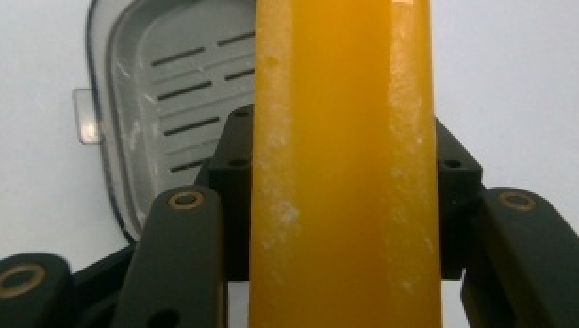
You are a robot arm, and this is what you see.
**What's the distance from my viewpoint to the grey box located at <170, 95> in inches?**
~7.0 inches

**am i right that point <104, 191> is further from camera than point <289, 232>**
Yes

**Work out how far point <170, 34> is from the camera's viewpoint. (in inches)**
~7.1 inches

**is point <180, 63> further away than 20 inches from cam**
No

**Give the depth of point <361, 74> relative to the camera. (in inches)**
~2.9 inches

